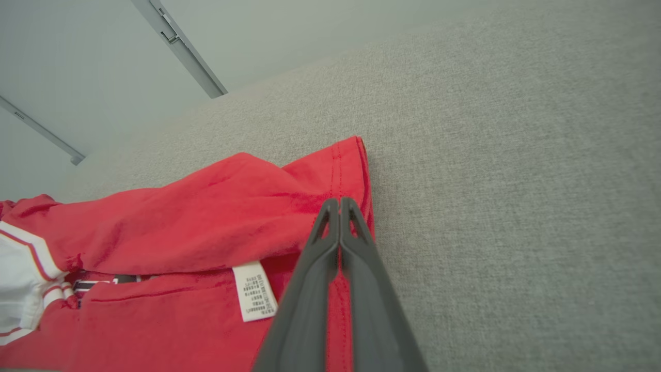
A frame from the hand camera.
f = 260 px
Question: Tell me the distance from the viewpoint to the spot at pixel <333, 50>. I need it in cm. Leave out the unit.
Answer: 59.7

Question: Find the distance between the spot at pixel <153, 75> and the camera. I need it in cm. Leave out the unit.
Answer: 72.5

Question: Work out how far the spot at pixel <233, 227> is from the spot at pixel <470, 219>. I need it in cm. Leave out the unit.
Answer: 12.8

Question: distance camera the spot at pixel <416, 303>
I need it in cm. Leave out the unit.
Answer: 11.6

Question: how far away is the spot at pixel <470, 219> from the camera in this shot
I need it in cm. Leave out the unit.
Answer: 12.8

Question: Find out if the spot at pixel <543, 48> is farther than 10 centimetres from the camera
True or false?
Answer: true

